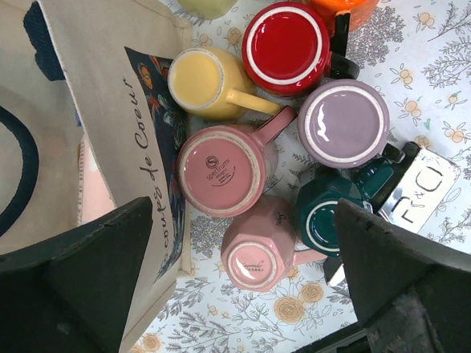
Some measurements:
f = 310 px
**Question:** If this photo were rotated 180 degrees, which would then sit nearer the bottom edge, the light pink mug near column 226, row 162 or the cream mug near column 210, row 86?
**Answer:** the cream mug

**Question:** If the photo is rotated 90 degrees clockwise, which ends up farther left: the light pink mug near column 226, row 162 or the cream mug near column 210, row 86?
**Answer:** the light pink mug

